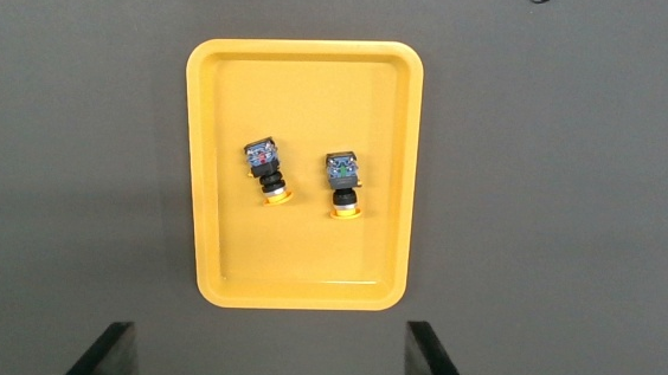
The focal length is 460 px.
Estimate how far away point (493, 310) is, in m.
0.616
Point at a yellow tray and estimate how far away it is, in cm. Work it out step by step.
Location: (321, 97)
Edges: (301, 308), (305, 41)
Span in the image = sqrt((305 - 301)^2 + (308 - 41)^2) = 267 px
True span: about 33.4 cm
Distance = focal length * true span / span in the image = 460 * 33.4 / 267 = 57.5 cm
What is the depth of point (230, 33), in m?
0.529
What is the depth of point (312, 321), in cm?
62.8
